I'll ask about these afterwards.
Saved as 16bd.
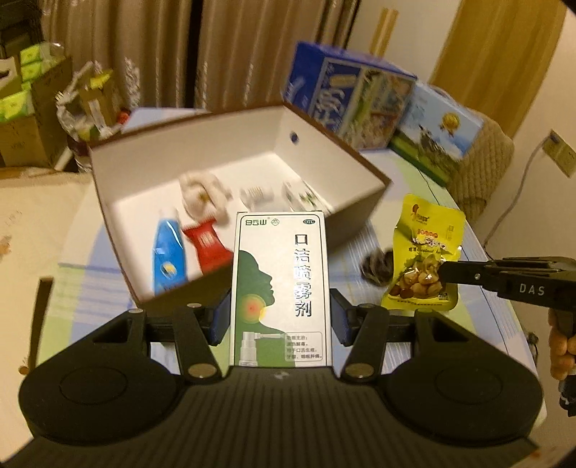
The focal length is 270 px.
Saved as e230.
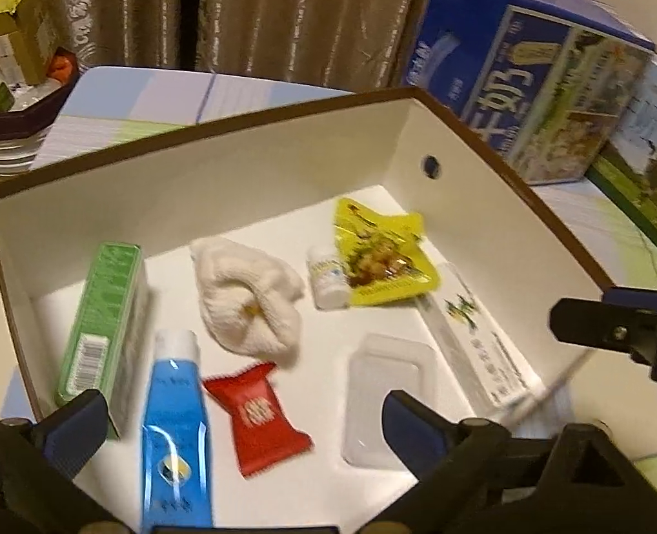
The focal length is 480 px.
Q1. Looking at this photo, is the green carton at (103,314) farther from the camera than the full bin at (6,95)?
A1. no

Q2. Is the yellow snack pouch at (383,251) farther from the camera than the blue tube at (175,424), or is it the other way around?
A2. the yellow snack pouch

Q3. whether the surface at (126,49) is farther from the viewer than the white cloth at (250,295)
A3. yes

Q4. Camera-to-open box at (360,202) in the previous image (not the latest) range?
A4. around 0.313m

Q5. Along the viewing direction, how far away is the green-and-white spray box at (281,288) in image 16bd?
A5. around 0.131m

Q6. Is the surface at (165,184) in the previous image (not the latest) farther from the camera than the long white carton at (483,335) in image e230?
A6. yes

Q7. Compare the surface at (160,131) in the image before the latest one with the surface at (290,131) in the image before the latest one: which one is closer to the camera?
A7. the surface at (160,131) in the image before the latest one

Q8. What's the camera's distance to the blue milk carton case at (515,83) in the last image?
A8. around 0.393m

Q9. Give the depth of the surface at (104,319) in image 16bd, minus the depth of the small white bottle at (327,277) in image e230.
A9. -0.101m

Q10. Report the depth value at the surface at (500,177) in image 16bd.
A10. around 0.796m

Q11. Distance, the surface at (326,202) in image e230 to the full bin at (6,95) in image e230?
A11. around 0.756m

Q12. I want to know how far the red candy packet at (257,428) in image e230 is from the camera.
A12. around 0.279m

